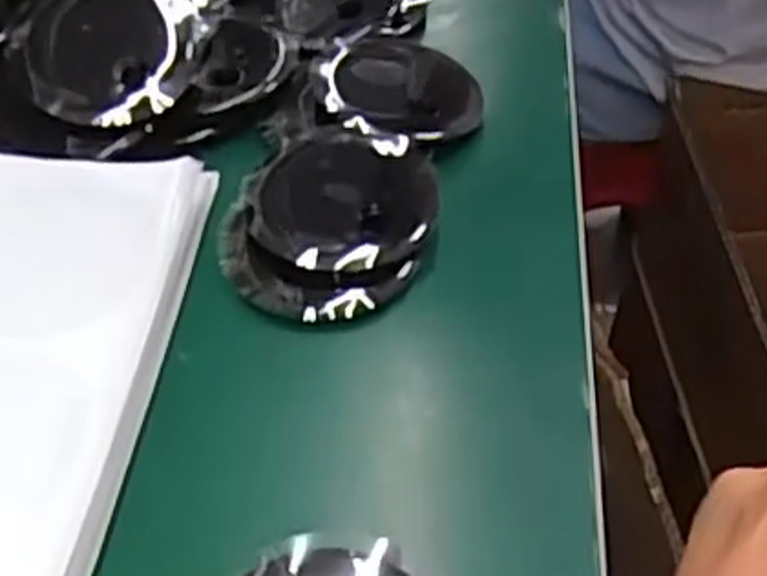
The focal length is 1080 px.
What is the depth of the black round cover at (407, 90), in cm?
49.7
